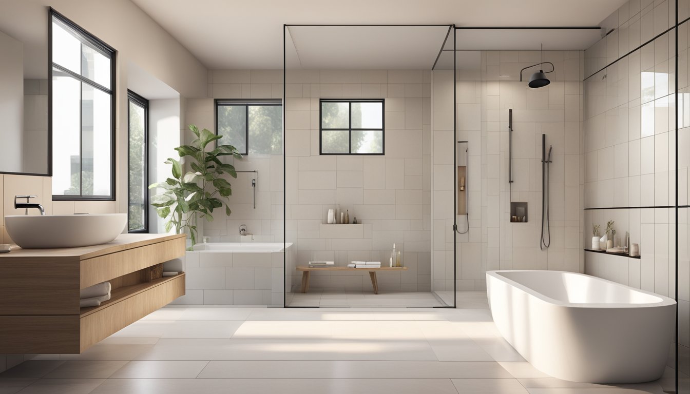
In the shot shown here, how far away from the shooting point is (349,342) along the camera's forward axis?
12.7ft

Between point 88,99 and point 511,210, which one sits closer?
point 88,99

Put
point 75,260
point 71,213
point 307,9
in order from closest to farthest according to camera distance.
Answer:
point 75,260
point 71,213
point 307,9

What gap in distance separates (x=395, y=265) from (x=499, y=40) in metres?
2.77

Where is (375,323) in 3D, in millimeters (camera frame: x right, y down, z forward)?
(283, 1193, 4504)

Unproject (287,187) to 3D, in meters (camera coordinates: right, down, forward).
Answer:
(-0.64, -0.11, 5.31)

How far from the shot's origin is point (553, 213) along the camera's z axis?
4746 mm

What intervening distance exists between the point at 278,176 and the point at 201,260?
5.68 feet

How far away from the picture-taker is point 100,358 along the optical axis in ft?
11.2

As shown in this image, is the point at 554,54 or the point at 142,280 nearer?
the point at 142,280

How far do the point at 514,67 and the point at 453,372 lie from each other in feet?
10.5

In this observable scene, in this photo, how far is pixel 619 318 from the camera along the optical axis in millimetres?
2807

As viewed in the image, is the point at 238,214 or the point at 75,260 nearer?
the point at 75,260

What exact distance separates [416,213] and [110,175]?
3.54 meters

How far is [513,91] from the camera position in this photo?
4.89m

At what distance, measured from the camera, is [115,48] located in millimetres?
4250

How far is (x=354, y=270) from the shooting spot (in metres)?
5.62

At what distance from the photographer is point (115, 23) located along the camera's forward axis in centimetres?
424

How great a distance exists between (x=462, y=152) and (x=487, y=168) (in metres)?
0.33

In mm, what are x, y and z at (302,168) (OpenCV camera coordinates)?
(-486, -327, 5480)

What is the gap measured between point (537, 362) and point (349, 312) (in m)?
2.19

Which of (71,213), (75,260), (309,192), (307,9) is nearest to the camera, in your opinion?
(75,260)

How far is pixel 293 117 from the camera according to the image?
202 inches
